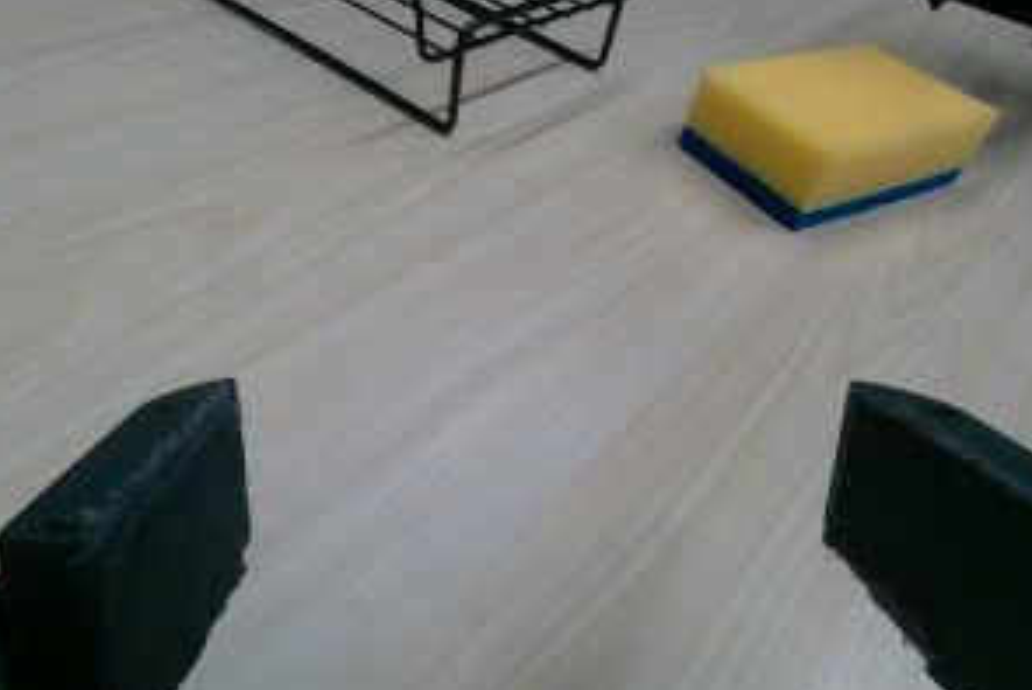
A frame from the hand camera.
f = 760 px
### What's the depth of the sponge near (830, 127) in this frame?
0.276 metres

